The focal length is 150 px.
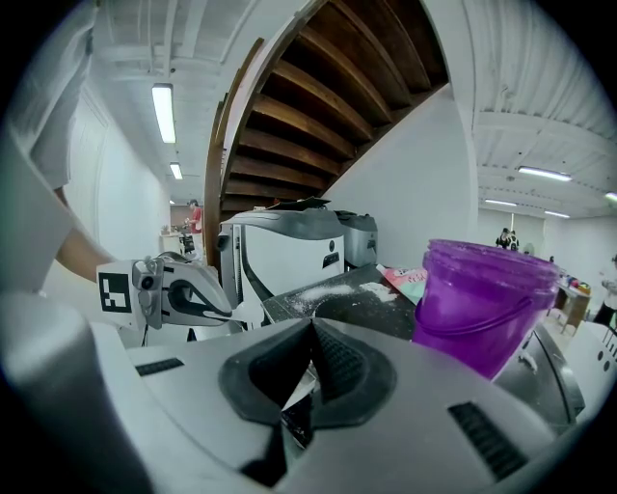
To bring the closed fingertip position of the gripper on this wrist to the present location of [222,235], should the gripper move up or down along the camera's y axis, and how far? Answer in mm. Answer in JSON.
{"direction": "up", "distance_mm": 113}

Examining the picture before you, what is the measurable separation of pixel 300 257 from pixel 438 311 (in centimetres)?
45.9

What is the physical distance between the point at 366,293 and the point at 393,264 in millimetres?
1250

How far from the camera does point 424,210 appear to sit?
1114 mm

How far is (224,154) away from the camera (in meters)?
1.23

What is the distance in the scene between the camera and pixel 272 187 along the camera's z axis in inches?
63.56

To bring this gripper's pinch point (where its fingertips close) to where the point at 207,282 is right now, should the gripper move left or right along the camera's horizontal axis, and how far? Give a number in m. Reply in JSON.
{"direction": "left", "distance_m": 0.132}

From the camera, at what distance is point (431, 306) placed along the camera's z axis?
13.1 centimetres

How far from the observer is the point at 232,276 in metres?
0.70

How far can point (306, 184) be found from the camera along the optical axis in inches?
65.57

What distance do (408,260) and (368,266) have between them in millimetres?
1008

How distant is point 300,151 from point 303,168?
0.845ft

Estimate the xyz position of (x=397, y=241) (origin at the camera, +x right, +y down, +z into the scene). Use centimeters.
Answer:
(85.6, -5.4, 133.3)

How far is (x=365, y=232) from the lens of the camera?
1133 millimetres

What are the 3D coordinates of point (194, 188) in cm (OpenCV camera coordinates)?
(-438.7, -218.0, 433.3)

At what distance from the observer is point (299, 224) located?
53.9 centimetres

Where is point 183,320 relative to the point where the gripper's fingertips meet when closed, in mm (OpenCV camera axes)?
(-172, 50, 44)

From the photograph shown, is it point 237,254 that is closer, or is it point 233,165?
point 237,254

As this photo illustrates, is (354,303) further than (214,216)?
No

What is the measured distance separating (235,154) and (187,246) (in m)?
4.74

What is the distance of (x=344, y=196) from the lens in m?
1.70

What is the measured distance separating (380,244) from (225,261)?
1.42m

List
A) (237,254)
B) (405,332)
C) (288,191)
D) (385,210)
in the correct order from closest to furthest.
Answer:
(405,332) < (237,254) < (385,210) < (288,191)

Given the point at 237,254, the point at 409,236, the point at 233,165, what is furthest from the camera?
the point at 409,236

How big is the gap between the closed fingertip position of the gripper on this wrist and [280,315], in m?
0.18

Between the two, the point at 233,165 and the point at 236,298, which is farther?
the point at 233,165

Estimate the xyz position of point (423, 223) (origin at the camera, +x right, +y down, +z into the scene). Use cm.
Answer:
(102.6, -21.9, 113.8)
